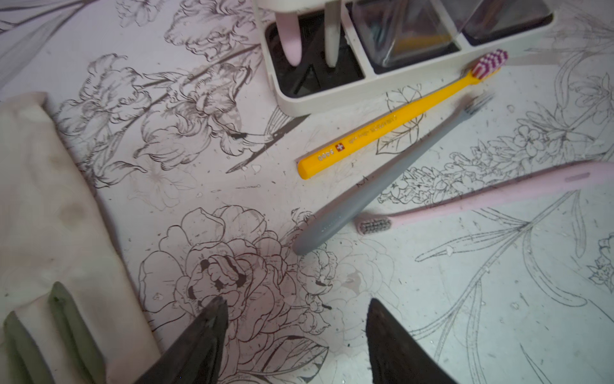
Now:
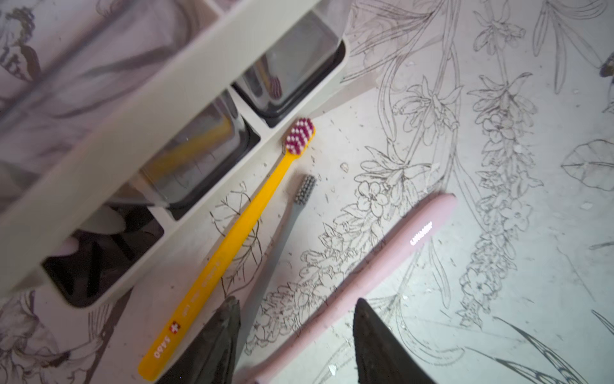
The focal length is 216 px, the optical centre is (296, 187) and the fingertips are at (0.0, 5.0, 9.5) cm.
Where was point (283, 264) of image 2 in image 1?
[433, 153]
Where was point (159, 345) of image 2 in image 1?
[324, 152]
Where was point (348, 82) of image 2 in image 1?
[533, 52]
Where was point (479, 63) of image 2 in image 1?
out of view
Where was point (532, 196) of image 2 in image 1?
out of view
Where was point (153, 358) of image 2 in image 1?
[317, 159]
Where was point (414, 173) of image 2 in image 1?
[576, 139]
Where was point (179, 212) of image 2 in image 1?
[379, 72]
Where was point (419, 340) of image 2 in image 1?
[542, 270]
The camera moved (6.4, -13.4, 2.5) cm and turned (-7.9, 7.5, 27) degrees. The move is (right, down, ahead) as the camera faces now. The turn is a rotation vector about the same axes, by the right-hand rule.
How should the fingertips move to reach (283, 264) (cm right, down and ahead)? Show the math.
Same point in image 1: (433, 153)
Lens distortion: small
Corrected for the turn = (433, 153) rotated by (7.9, -7.5, -27) degrees = (367, 74)
Shift in y = 74 - 264 = -190 px
Pixels from centre = 74 - 187 = -113 px
Depth = (focal length * move down - pixels from centre * move ahead) / shift = (216 * (-13.4) - (-113) * 2.5) / (-190) = (-2894.4 - (-282.5)) / (-190) = -2611.9 / (-190) = 13.7 cm
Right of the camera ≈ -0.8 cm
Down from the camera ≈ 4.5 cm
From the fingertips = (right, down, depth) - fingertips = (-0.8, 4.5, 13.7) - (0.0, 5.0, 9.5) = (-0.8, -0.5, 4.2) cm
Would the fingertips close on that exact spot? no
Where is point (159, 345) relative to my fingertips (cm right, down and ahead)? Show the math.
Same point in image 1: (324, 152)
Lens distortion: small
Corrected for the turn = (324, 152) rotated by (7.9, -7.5, -27) degrees = (270, 119)
Shift in y = 119 - 345 = -226 px
Pixels from centre = 119 - 187 = -68 px
Depth = (focal length * move down - pixels from centre * move ahead) / shift = (216 * (-13.4) - (-68) * 2.5) / (-226) = (-2894.4 - (-170)) / (-226) = -2724.4 / (-226) = 12.1 cm
Right of the camera ≈ -7.7 cm
Down from the camera ≈ 8.3 cm
From the fingertips = (right, down, depth) - fingertips = (-7.7, 8.3, 12.1) - (0.0, 5.0, 9.5) = (-7.7, 3.3, 2.6) cm
Would the fingertips close on that exact spot? no
